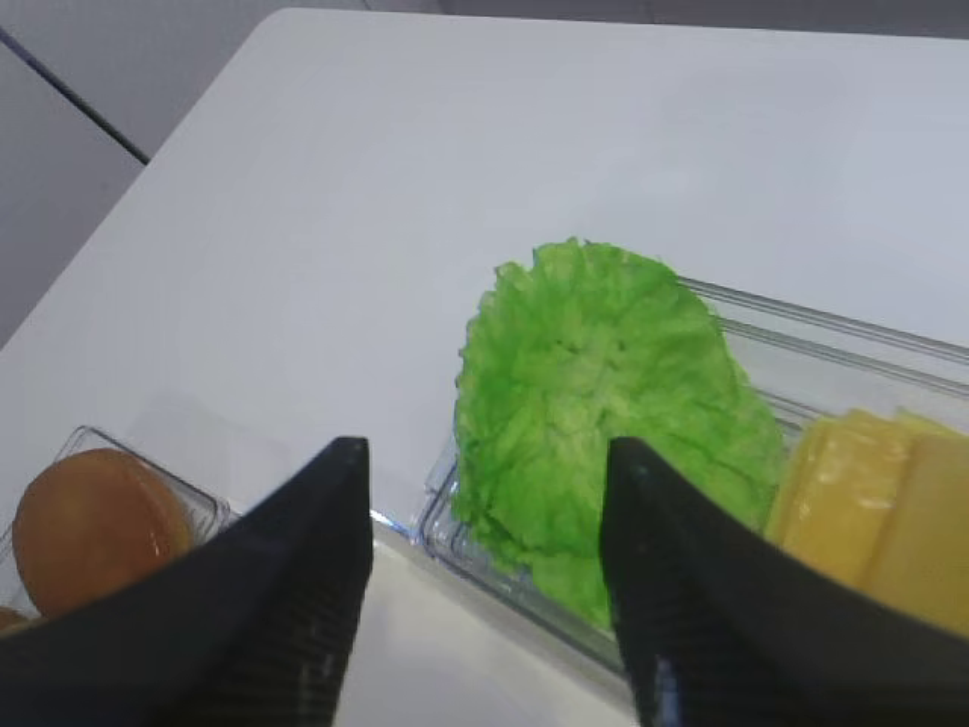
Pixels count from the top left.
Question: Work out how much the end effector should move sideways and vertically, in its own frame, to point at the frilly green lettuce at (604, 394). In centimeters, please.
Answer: right: 4.6 and down: 5.6

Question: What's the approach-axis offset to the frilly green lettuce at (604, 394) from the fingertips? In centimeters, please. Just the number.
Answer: 15.1

